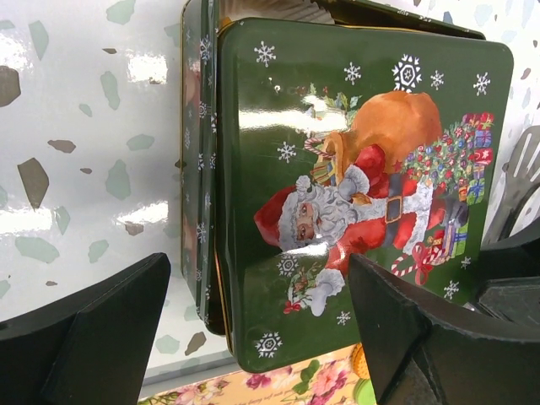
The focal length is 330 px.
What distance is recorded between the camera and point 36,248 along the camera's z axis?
6.71 inches

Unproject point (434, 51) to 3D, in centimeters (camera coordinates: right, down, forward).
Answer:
(7.7, -7.5, 15.8)

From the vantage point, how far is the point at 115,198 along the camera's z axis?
0.180 meters

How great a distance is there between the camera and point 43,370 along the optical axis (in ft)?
0.215

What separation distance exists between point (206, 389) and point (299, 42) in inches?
9.66

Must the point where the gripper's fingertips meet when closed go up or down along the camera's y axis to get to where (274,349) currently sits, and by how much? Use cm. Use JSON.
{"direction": "down", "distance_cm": 4.9}

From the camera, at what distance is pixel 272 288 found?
157 millimetres

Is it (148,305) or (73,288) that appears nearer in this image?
(148,305)

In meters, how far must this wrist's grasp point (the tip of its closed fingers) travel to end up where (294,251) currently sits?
0.019

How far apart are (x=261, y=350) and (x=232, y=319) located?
23 millimetres

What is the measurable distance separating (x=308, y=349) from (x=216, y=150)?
115 millimetres

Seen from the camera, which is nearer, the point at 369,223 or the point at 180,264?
the point at 369,223

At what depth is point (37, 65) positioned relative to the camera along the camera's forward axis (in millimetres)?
147

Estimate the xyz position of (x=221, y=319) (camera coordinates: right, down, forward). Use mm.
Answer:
(-28, 60, 172)

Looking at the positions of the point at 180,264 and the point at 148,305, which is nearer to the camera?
the point at 148,305

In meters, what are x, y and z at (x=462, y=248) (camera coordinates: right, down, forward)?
(0.117, 0.027, 0.205)

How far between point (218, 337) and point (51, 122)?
17.6cm

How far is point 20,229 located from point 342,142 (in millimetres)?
165

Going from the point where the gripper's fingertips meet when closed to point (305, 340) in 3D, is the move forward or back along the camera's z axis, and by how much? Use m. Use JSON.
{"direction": "forward", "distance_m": 0.025}

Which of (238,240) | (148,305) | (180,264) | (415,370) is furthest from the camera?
(180,264)

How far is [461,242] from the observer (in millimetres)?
203

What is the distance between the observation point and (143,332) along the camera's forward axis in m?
0.116

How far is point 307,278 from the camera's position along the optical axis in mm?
164

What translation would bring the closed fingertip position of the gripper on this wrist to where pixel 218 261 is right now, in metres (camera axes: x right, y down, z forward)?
(-0.019, 0.002, 0.007)

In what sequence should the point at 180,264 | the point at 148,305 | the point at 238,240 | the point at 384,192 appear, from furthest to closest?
the point at 180,264 → the point at 384,192 → the point at 238,240 → the point at 148,305

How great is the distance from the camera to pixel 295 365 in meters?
0.286

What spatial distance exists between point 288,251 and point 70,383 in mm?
98
